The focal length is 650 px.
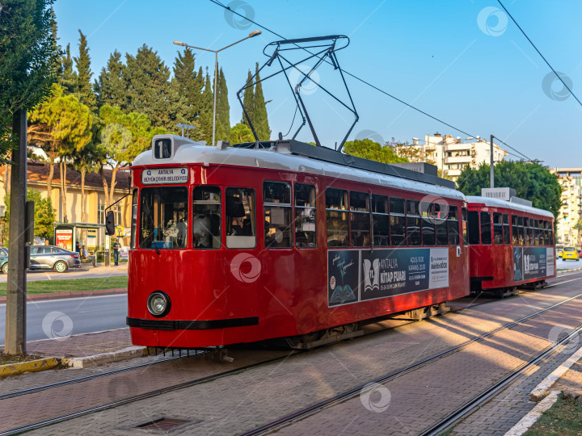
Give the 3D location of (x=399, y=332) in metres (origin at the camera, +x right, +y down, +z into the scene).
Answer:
(2.23, 2.35, 13.33)

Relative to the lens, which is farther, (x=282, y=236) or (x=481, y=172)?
(x=481, y=172)

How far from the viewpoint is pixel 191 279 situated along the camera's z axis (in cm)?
872

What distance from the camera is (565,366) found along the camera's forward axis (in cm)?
905

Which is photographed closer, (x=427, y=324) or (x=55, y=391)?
(x=55, y=391)

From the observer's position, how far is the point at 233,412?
6.77m

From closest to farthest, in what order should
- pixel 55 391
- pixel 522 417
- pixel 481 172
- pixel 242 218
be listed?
1. pixel 522 417
2. pixel 55 391
3. pixel 242 218
4. pixel 481 172

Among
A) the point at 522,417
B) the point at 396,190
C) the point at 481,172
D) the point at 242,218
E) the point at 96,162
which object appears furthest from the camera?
the point at 481,172

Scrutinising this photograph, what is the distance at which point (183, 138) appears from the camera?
369 inches

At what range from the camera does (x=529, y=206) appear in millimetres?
26753

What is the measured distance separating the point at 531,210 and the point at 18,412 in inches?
872

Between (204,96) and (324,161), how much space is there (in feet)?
213

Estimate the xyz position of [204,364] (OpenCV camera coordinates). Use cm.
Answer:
(-128, 216, 954)

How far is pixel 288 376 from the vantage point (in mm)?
8711

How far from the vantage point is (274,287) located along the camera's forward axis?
940 centimetres

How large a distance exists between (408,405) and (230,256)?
10.5ft

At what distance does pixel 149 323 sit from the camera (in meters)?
8.80

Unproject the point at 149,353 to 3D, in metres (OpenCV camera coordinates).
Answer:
(-2.19, 2.09, 10.03)

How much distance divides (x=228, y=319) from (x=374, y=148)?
179 ft

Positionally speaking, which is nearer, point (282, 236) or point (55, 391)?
point (55, 391)

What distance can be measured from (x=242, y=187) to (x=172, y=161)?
1.03 metres

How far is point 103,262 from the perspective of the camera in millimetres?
43985

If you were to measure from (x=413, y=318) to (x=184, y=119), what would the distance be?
5623 cm
